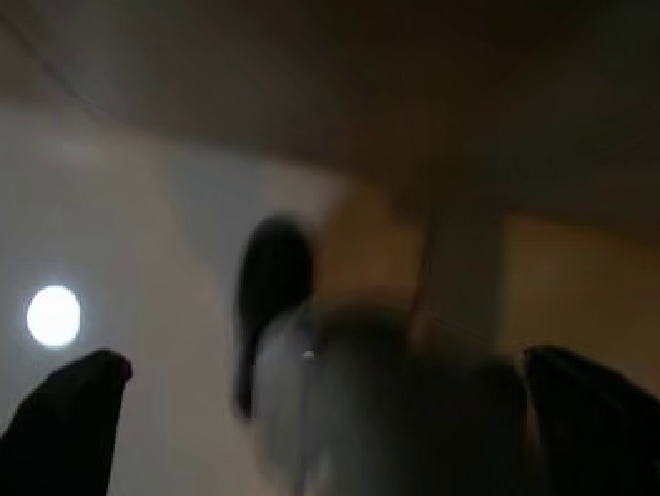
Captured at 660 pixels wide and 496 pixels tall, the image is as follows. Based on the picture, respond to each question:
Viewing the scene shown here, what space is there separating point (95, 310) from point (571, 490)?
1.828 ft

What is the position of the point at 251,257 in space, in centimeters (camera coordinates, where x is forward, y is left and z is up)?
(53.4, 6.1, -0.8)

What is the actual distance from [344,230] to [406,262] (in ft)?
0.212

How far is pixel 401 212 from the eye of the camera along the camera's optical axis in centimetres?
63.7

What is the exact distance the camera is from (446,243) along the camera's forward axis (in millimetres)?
644

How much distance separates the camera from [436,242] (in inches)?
25.30

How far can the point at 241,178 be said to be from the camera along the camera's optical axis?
61.2 centimetres

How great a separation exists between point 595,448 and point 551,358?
1.9 centimetres

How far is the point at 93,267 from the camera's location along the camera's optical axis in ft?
1.951

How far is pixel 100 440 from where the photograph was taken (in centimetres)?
9.4

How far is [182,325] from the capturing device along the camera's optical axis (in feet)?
1.995

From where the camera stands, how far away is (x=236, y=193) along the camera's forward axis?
2.007 feet

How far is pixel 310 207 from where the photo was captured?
2.044 ft

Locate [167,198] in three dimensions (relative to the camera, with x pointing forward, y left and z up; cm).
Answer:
(60.2, 14.5, 4.3)

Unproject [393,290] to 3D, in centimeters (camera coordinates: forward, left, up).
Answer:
(63.7, -5.8, -4.0)

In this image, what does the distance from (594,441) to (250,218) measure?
536 mm
